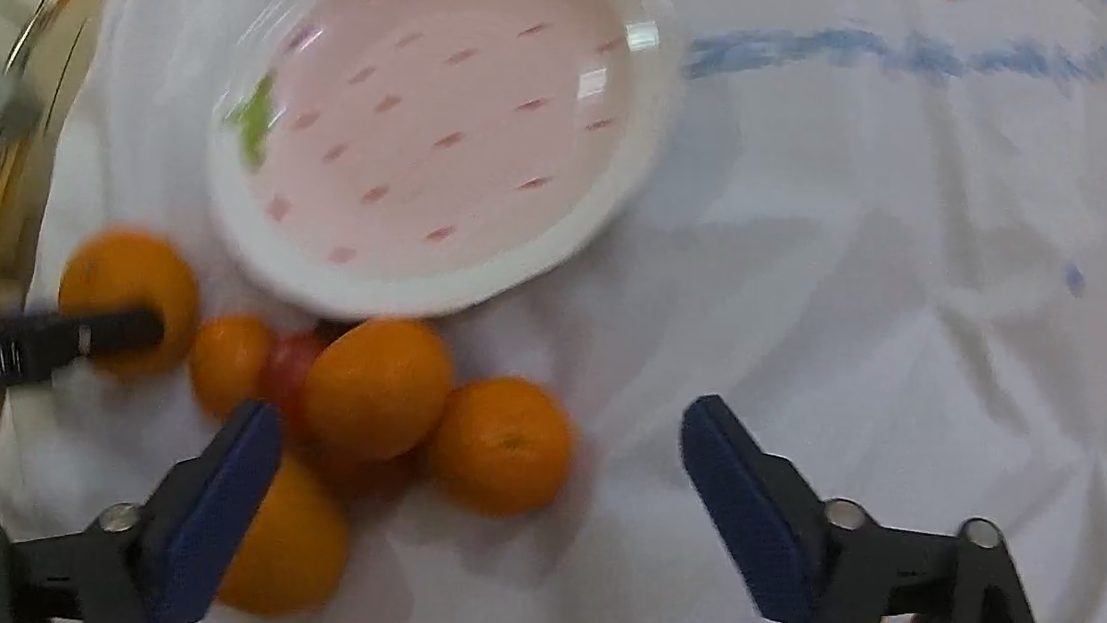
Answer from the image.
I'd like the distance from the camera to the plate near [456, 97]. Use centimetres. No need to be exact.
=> Roughly 23 cm.
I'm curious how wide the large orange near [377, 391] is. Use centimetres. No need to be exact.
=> It measures about 4 cm.
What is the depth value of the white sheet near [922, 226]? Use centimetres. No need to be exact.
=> Looks like 15 cm.
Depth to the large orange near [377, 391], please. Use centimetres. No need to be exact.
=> Roughly 14 cm from the viewpoint.
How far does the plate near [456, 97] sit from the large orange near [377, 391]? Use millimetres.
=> The distance is about 133 mm.
